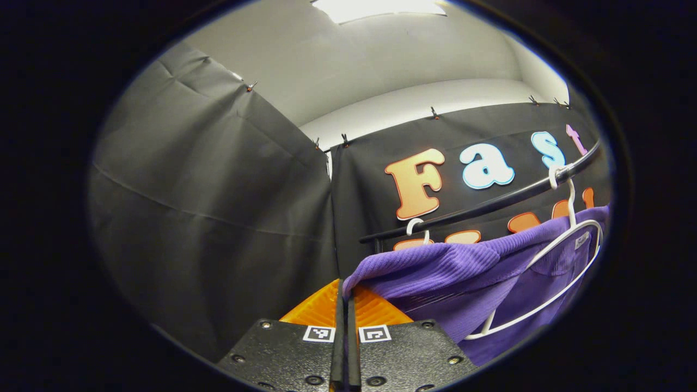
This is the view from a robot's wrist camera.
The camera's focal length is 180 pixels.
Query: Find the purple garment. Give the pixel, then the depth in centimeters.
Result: (435, 272), 11 cm
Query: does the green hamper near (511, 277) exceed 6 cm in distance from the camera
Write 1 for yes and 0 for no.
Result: I can't find the green hamper in this picture.
